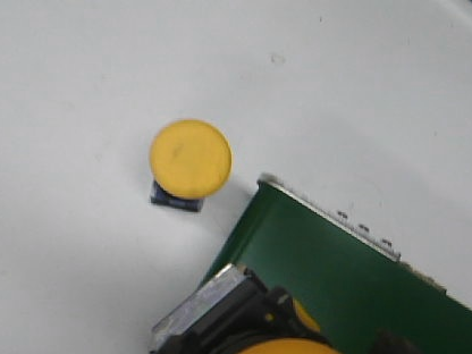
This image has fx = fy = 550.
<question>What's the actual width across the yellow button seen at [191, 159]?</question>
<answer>around 38 mm</answer>
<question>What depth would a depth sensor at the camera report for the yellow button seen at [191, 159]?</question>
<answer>around 260 mm</answer>
